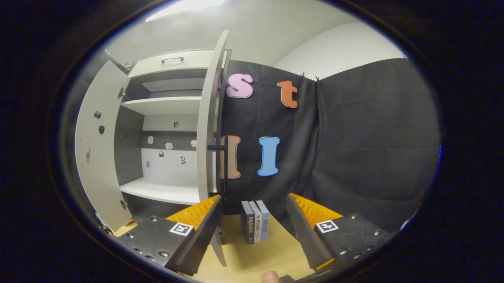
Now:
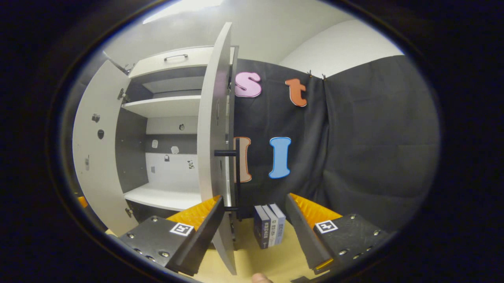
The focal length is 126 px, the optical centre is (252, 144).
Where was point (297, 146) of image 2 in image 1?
[286, 145]
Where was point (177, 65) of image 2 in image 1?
[174, 68]
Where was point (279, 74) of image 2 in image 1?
[272, 76]
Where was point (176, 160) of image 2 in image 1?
[170, 156]
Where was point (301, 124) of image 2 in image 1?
[291, 124]
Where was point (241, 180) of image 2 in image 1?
[230, 176]
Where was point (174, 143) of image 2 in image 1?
[169, 139]
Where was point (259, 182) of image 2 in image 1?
[248, 180]
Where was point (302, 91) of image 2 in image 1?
[294, 93]
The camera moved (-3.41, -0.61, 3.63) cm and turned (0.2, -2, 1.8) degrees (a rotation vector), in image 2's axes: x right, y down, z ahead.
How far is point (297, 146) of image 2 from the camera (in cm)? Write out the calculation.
In image 1: (286, 145)
Lens distortion: small
Without the rotation = (286, 145) rotated by (-0.2, 2, -1.8) degrees = (291, 144)
Shift in x = 291 - 297 = -6 px, too small to triangulate
Depth by eye ≈ 78.0 cm
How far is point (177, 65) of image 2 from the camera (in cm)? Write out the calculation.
In image 1: (174, 68)
Lens distortion: too large to triangulate
Depth by eye ≈ 32.7 cm
